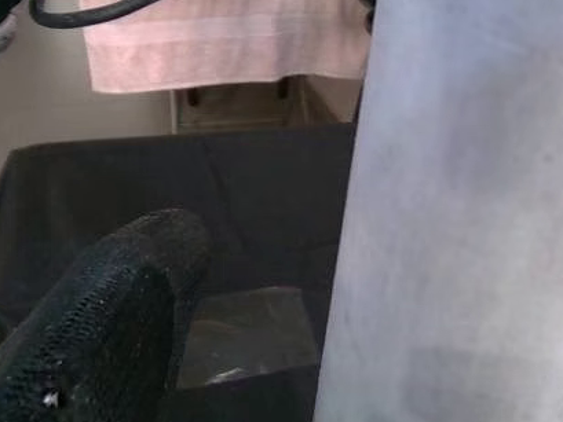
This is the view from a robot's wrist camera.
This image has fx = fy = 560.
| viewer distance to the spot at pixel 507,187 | 5 centimetres. |
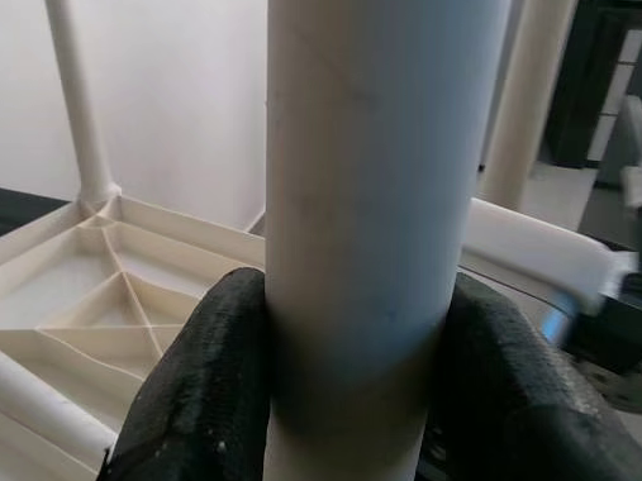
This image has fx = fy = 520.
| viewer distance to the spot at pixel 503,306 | 8 centimetres. |
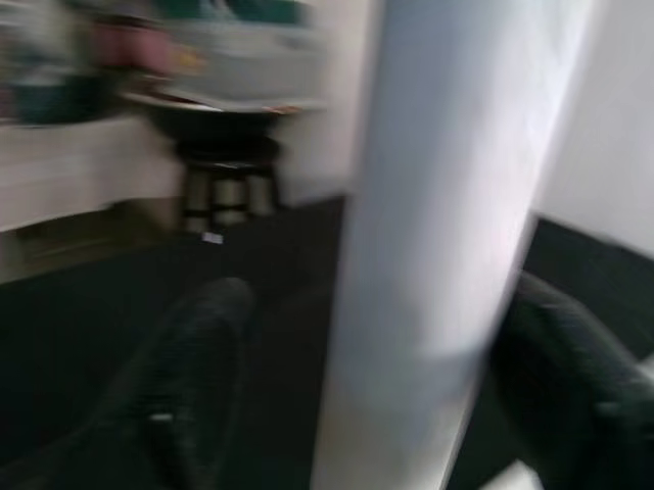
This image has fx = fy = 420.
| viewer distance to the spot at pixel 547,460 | 7 centimetres. |
